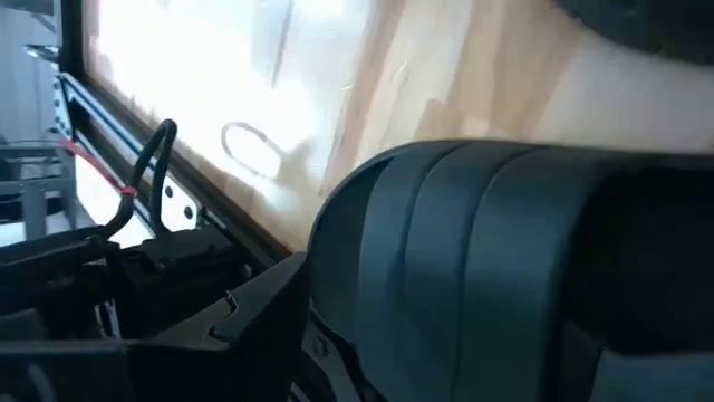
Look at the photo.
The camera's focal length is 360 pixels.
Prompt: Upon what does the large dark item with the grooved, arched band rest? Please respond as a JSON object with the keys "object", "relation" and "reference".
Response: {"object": "large dark item with a grooved, arched band", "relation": "on", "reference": "wooden surface"}

Prompt: Straight-line distance, point column 484, row 294 to the dark slide strap near column 472, row 257? Use centimetres.
Response: 0.9

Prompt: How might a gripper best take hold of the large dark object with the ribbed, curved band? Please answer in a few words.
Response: Grasp the edge of its curved band.

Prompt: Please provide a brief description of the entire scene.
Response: A large dark object with a grooved, curved band lies on a light wooden surface that reflects a bright glare. Part of another dark object is visible at the upper right corner. Black gripper parts and a looped black cable with a red tie appear on the left, beside a dark frame along the edge of the surface.

